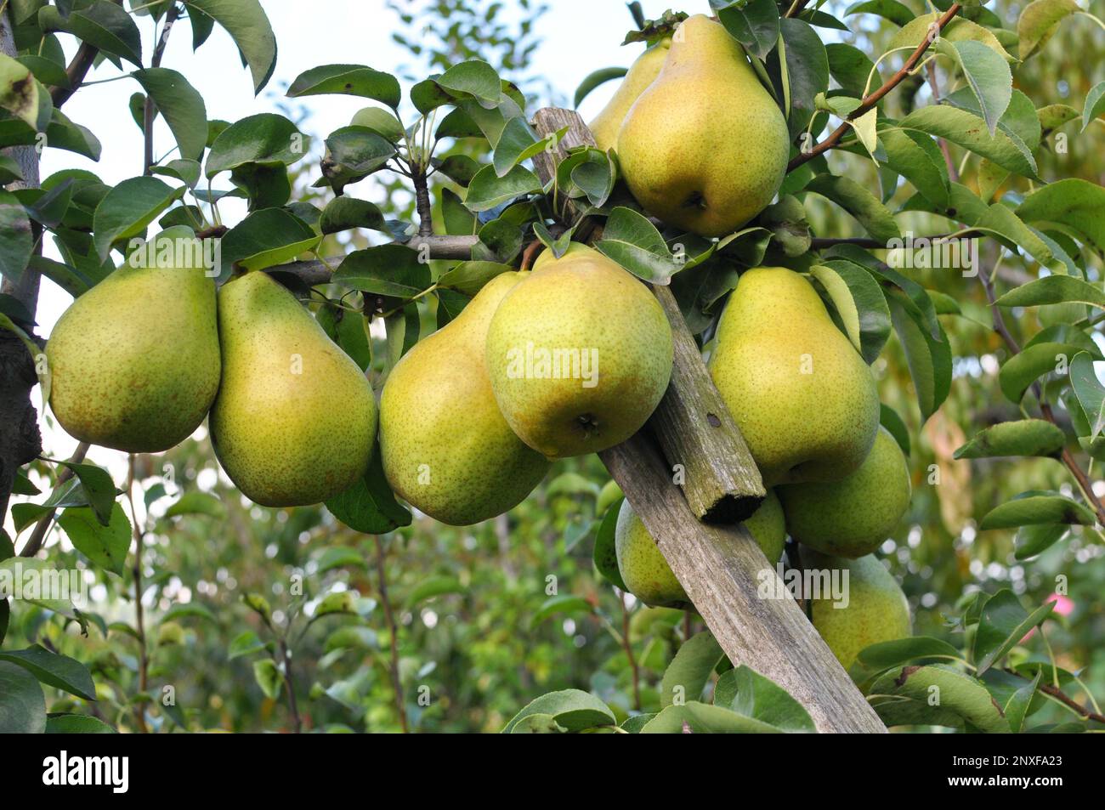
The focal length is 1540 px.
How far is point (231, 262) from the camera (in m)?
0.708
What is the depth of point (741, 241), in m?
0.754
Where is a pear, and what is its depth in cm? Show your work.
Location: (456, 423)
Edges: (457, 525), (479, 291)
Size in pixels = √((479 − 457)² + (525 − 291)²) = 235 px
Actual size ≈ 10.6 cm
Depth = focal length × actual size / size in pixels = 1540 × 10.6 / 235 = 69.5 cm
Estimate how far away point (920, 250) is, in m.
0.773
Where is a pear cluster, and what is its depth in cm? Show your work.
Location: (801, 460)
Edges: (772, 268), (844, 665)
Size in pixels = √((844 − 772)² + (665 − 268)²) = 403 px
Actual size ≈ 19.3 cm
Depth = focal length × actual size / size in pixels = 1540 × 19.3 / 403 = 73.8 cm
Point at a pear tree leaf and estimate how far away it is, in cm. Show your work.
Location: (942, 711)
Edges: (871, 688), (1000, 710)
Size in pixels = √((1000 − 871)² + (710 − 688)²) = 131 px
Actual size ≈ 6.1 cm
Depth = focal length × actual size / size in pixels = 1540 × 6.1 / 131 = 71.7 cm
